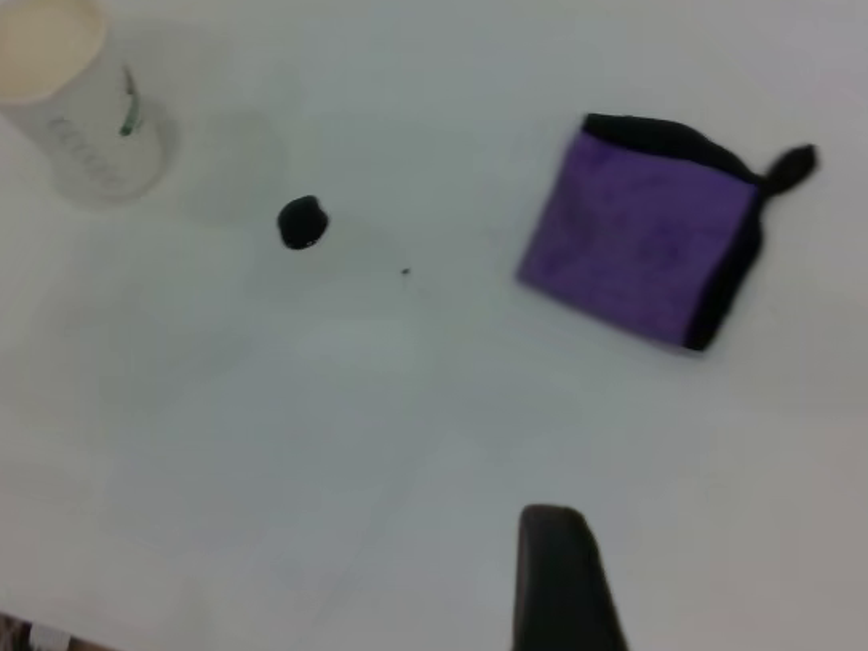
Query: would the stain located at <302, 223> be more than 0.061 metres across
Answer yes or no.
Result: No
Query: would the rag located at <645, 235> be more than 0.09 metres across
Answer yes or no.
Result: Yes
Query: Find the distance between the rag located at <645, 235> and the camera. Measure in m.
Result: 0.540
